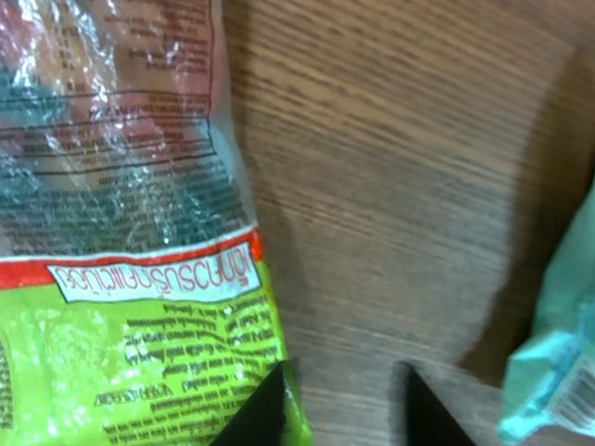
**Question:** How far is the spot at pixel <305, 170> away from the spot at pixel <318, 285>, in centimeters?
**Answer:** 3.7

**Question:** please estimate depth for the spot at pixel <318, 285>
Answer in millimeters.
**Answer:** 141

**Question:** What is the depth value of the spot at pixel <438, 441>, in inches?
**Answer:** 2.3

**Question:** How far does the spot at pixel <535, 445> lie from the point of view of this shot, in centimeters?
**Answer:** 17.4

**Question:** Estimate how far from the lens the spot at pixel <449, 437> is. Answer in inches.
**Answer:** 2.4

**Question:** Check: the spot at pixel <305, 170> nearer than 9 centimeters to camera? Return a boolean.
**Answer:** false

